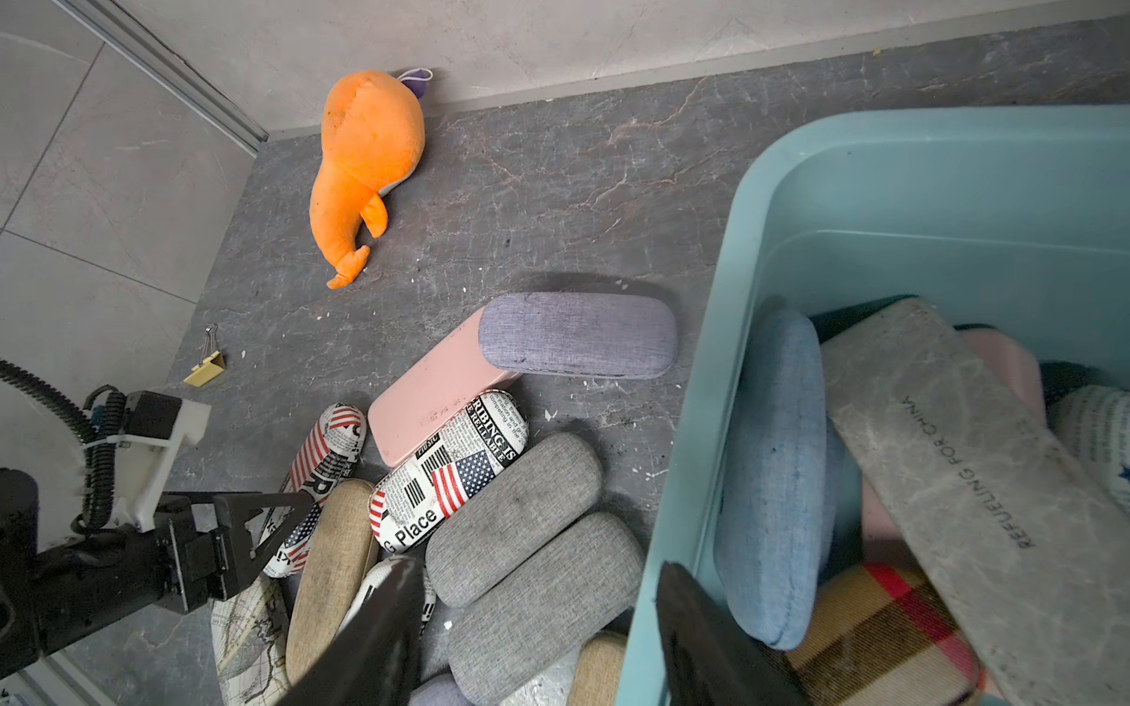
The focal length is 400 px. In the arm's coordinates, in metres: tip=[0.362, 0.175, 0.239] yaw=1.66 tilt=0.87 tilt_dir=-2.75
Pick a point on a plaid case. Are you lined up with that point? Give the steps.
Plaid case: at (874, 624)
Where the gripper would land, going straight down: (647, 533)
Error right in the picture ≈ 0.111 m
Error up in the picture ≈ -0.032 m
Picture right, in the arm's axes = (cos(yaw), sin(yaw)) = (cos(1.66), sin(1.66)) = (-0.089, 0.996)
Picture up, in the arm's axes = (-sin(yaw), cos(yaw)) = (-0.996, -0.089)
Move = error right * picture right + error up * picture up = 0.111 * (-0.089, 0.996) + (-0.032) * (-0.996, -0.089) = (0.022, 0.113) m
Target = tip + move = (0.362, 0.175) + (0.022, 0.113) = (0.384, 0.288) m
Distance to move = sqrt(0.022^2 + 0.113^2) = 0.115 m
Lined up (within 0.02 m)? 0.115 >= 0.02, so no
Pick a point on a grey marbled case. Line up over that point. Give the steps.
Grey marbled case: at (978, 465)
Where the gripper would land, going straight down: (647, 533)
Error right in the picture ≈ 0.155 m
Error up in the picture ≈ 0.032 m
Picture right, in the arm's axes = (cos(yaw), sin(yaw)) = (cos(1.66), sin(1.66)) = (-0.089, 0.996)
Picture up, in the arm's axes = (-sin(yaw), cos(yaw)) = (-0.996, -0.089)
Move = error right * picture right + error up * picture up = 0.155 * (-0.089, 0.996) + 0.032 * (-0.996, -0.089) = (-0.046, 0.152) m
Target = tip + move = (0.362, 0.175) + (-0.046, 0.152) = (0.316, 0.327) m
Distance to move = sqrt((-0.046)^2 + 0.152^2) = 0.159 m
Lined up to begin with (within 0.02 m)? 0.159 >= 0.02, so no
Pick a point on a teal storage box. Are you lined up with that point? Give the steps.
Teal storage box: at (722, 342)
Where the gripper would land, going straight down: (647, 533)
Error right in the picture ≈ 0.052 m
Error up in the picture ≈ 0.070 m
Picture right, in the arm's axes = (cos(yaw), sin(yaw)) = (cos(1.66), sin(1.66)) = (-0.089, 0.996)
Picture up, in the arm's axes = (-sin(yaw), cos(yaw)) = (-0.996, -0.089)
Move = error right * picture right + error up * picture up = 0.052 * (-0.089, 0.996) + 0.070 * (-0.996, -0.089) = (-0.074, 0.046) m
Target = tip + move = (0.362, 0.175) + (-0.074, 0.046) = (0.288, 0.221) m
Distance to move = sqrt((-0.074)^2 + 0.046^2) = 0.087 m
Lined up (within 0.02 m)? 0.087 >= 0.02, so no
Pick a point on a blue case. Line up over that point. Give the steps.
Blue case: at (777, 477)
Where the gripper would land, going straight down: (647, 533)
Error right in the picture ≈ 0.074 m
Error up in the picture ≈ 0.029 m
Picture right, in the arm's axes = (cos(yaw), sin(yaw)) = (cos(1.66), sin(1.66)) = (-0.089, 0.996)
Picture up, in the arm's axes = (-sin(yaw), cos(yaw)) = (-0.996, -0.089)
Move = error right * picture right + error up * picture up = 0.074 * (-0.089, 0.996) + 0.029 * (-0.996, -0.089) = (-0.035, 0.071) m
Target = tip + move = (0.362, 0.175) + (-0.035, 0.071) = (0.327, 0.246) m
Distance to move = sqrt((-0.035)^2 + 0.071^2) = 0.079 m
Lined up to begin with (within 0.02 m)? 0.079 >= 0.02, so no
